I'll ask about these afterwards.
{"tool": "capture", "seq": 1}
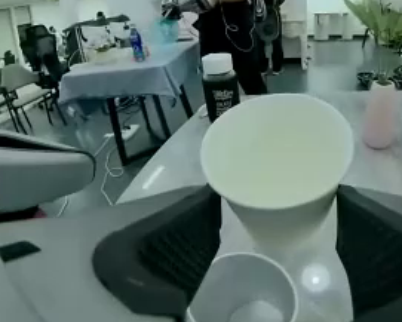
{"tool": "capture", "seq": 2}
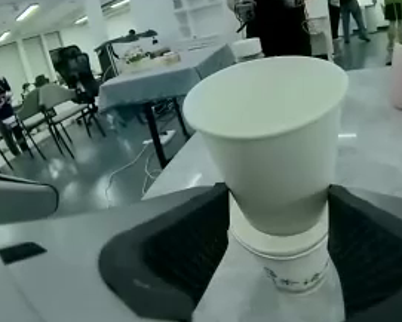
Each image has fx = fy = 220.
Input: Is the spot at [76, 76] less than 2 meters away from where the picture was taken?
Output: nope
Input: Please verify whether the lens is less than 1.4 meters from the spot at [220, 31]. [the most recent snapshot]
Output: nope
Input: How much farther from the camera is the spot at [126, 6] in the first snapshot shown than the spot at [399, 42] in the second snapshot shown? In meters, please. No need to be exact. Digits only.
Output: 3.2
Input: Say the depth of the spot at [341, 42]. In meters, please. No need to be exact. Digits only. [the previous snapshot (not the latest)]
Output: 3.8
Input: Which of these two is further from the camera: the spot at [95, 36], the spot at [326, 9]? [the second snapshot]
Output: spot at [95, 36]
